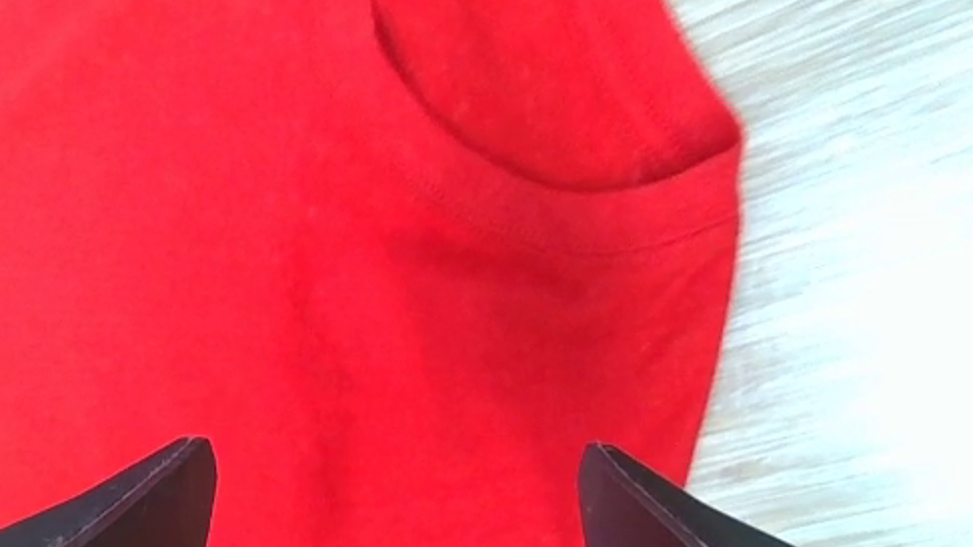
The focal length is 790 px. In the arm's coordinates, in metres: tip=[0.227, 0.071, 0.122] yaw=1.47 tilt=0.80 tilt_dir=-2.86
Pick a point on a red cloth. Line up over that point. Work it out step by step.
Red cloth: at (111, 187)
Spot straight below the gripper: (513, 380)
Error right in the picture ≈ -0.148 m
Error up in the picture ≈ 0.060 m
Picture right, in the arm's axes = (cos(yaw), sin(yaw)) = (cos(1.47), sin(1.47)) = (0.101, 0.995)
Picture up, in the arm's axes = (-sin(yaw), cos(yaw)) = (-0.995, 0.101)
Move = error right × picture right + error up × picture up = -0.148 × (0.101, 0.995) + 0.060 × (-0.995, 0.101) = (-0.075, -0.141) m
Goal = tip + move = (0.227, 0.071) + (-0.075, -0.141) = (0.152, -0.070) m
Distance to move = √((-0.075)² + (-0.141)²) = 0.160 m
Lined up before moving (within 0.02 m)? 0.160 ≥ 0.02, so no
